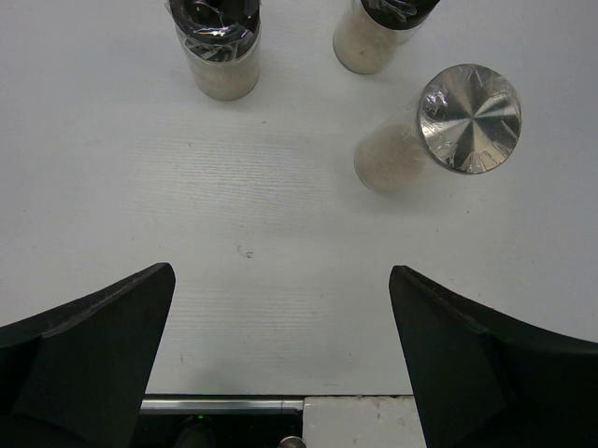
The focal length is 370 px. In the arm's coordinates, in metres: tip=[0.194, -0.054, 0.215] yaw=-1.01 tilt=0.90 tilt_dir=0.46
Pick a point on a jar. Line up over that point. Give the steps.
Jar: pixel (217, 30)
Where the gripper would land: (260, 249)
Gap right in the picture ~ -0.035 m
Gap up in the picture ~ 0.149 m
Picture right, in the arm's axes = (cos(yaw), sin(yaw)) = (cos(-1.01), sin(-1.01)) = (0.532, -0.847)
Picture up, in the arm's axes = (-sin(yaw), cos(yaw)) = (0.847, 0.532)
Move = gap right * picture right + gap up * picture up = -0.035 * (0.532, -0.847) + 0.149 * (0.847, 0.532) = (0.108, 0.109) m
Target = tip + move = (0.194, -0.054) + (0.108, 0.109) = (0.302, 0.055) m
Length of the move = sqrt(0.108**2 + 0.109**2) = 0.153 m
Lined up before the move (within 0.02 m)? 0.153 >= 0.02, so no
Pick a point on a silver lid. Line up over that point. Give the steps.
Silver lid: pixel (470, 109)
Where the gripper would land: (260, 249)
Gap right in the picture ~ 0.118 m
Gap up in the picture ~ 0.090 m
Picture right, in the arm's axes = (cos(yaw), sin(yaw)) = (cos(-1.01), sin(-1.01)) = (0.532, -0.847)
Picture up, in the arm's axes = (-sin(yaw), cos(yaw)) = (0.847, 0.532)
Move = gap right * picture right + gap up * picture up = 0.118 * (0.532, -0.847) + 0.090 * (0.847, 0.532) = (0.139, -0.052) m
Target = tip + move = (0.194, -0.054) + (0.139, -0.052) = (0.333, -0.106) m
Length of the move = sqrt(0.139**2 + (-0.052)**2) = 0.148 m
Lined up before the move (within 0.02 m)? 0.148 >= 0.02, so no
